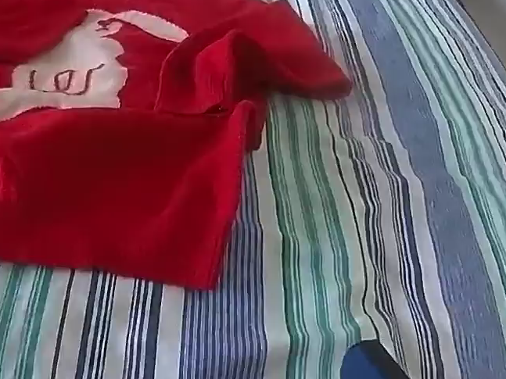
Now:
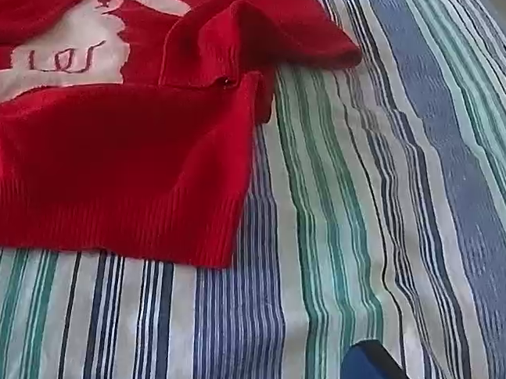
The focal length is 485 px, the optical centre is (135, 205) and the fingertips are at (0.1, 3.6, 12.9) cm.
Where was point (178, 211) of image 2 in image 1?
[169, 233]
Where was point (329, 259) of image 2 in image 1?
[311, 283]
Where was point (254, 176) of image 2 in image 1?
[242, 202]
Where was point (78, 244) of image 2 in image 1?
[72, 262]
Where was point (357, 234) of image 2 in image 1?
[339, 259]
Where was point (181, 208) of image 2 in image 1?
[172, 230]
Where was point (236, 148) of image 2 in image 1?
[227, 174]
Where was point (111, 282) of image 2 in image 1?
[103, 298]
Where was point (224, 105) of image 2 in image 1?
[217, 132]
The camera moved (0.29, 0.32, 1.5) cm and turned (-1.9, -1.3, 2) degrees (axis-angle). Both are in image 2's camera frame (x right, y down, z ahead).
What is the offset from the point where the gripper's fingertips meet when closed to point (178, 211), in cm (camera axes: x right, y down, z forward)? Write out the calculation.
Match in image 1: (169, 233)
Lens distortion: small
Corrected for the turn = (169, 233) rotated by (1.9, 1.3, -2) degrees = (181, 216)
Shift in y = 216 - 211 = 5 px, too small to triangulate
Estimated depth ≈ 31.5 cm
Right of the camera = (x - centre x) * depth / focal length = (178 - 135) * 31.5 / 485 = 2.8 cm
Down from the camera = (y - centre y) * depth / focal length = (211 - 205) * 31.5 / 485 = 0.4 cm
From the fingertips = (right, down, depth) - fingertips = (2.8, 0.4, 31.5) - (0.1, 3.6, 12.9) = (2.7, -3.2, 18.6) cm
Would closing now pinch that exact spot? no
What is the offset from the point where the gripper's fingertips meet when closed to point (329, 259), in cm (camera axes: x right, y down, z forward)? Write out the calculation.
Match in image 1: (311, 283)
Lens distortion: too large to triangulate
Estimated depth ≈ 29.8 cm
Right of the camera ≈ 12.7 cm
Down from the camera ≈ 3.6 cm
From the fingertips = (right, down, depth) - fingertips = (12.7, 3.6, 29.8) - (0.1, 3.6, 12.9) = (12.6, 0.0, 16.9) cm
Would closing now pinch that exact spot? no
